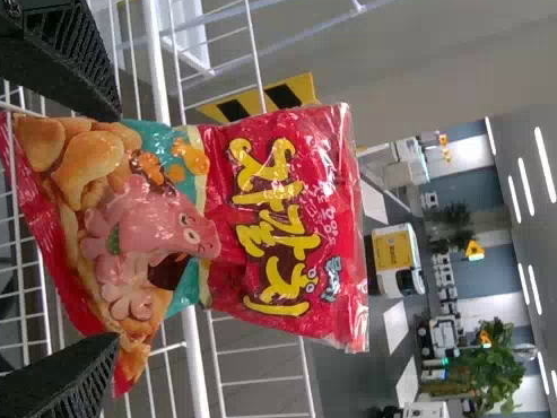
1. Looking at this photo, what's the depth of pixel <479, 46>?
Roughly 131.3 cm.
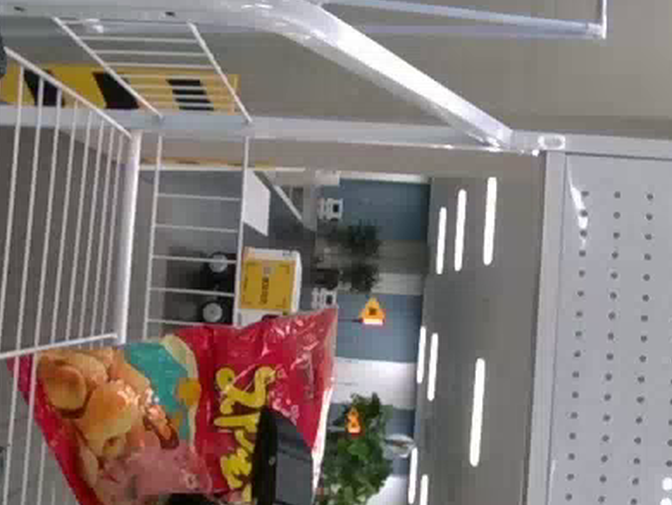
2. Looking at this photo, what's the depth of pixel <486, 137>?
Roughly 53.1 cm.
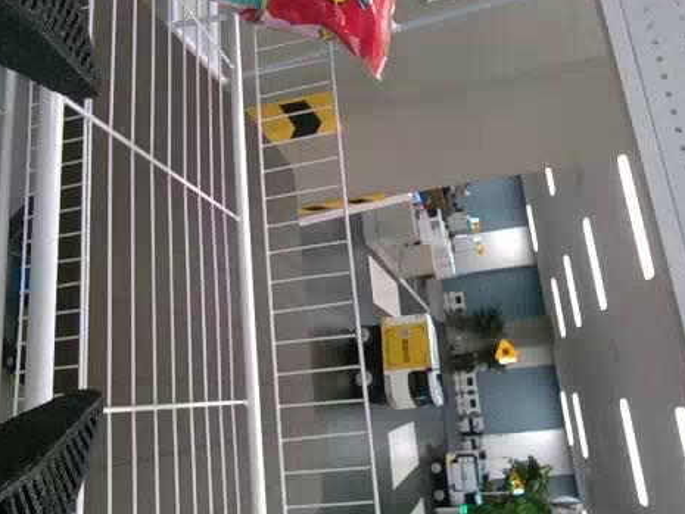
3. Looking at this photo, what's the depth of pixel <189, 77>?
Roughly 91.3 cm.
